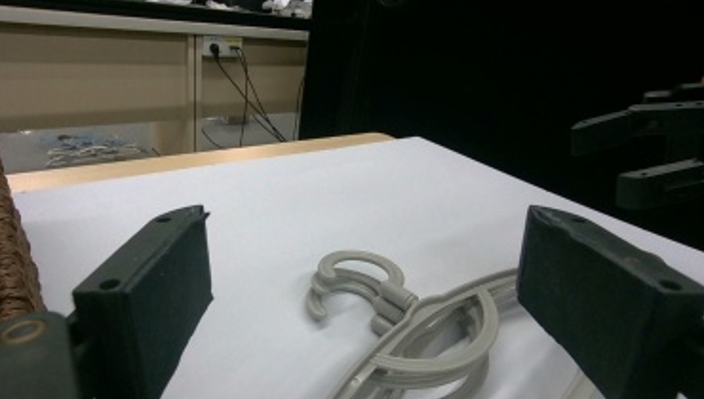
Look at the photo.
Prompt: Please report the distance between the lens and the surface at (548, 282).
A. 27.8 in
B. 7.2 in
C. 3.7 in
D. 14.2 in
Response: C

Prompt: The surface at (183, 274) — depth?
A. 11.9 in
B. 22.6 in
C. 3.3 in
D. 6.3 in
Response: C

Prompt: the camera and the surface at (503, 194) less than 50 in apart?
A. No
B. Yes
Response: B

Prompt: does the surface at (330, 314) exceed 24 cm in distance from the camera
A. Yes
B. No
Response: A

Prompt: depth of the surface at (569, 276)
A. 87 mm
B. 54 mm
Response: A

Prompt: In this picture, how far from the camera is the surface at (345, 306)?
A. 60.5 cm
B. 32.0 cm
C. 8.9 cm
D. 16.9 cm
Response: B

